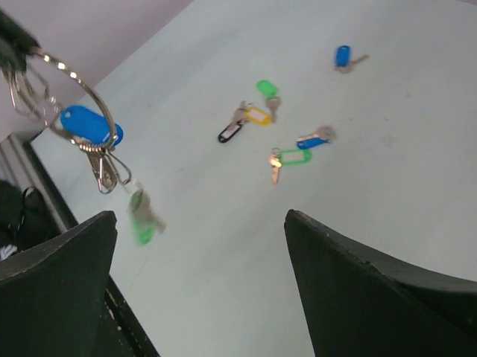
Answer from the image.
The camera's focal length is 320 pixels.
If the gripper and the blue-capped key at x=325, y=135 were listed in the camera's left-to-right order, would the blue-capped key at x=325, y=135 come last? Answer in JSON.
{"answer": "yes"}

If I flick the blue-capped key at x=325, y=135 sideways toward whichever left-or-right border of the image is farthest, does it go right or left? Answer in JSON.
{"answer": "left"}

